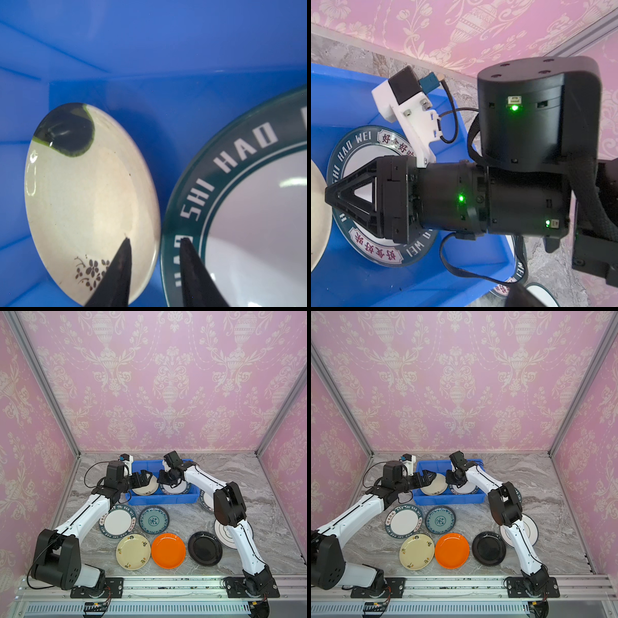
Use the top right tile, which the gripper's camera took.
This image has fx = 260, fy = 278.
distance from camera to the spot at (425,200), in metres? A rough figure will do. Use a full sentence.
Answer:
The distance between the lens and the spot at (425,200) is 0.21m.
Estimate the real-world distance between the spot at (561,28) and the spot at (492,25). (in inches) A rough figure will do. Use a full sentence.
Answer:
The 3D distance between the spot at (561,28) and the spot at (492,25) comes to 8in.
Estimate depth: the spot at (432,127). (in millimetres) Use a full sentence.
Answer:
In this image, the depth of the spot at (432,127) is roughly 245mm.
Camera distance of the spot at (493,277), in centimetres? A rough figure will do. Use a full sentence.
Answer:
Looking through the camera, the spot at (493,277) is about 31cm away.
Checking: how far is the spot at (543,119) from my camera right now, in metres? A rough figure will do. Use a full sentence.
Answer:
The spot at (543,119) sits 0.18m from the camera.
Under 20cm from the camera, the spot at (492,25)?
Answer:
no
